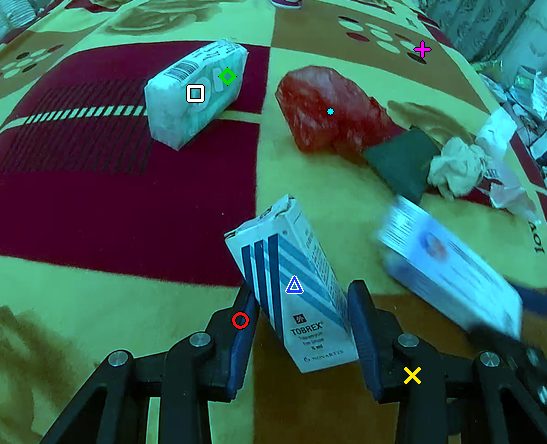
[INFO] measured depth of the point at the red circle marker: 3.5 inches.
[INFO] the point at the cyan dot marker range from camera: 6.4 inches.
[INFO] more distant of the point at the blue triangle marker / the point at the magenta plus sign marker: The point at the magenta plus sign marker.
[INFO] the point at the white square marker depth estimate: 6.1 inches.
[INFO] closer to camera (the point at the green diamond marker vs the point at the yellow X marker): The point at the yellow X marker.
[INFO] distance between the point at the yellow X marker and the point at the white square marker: 6.9 inches.
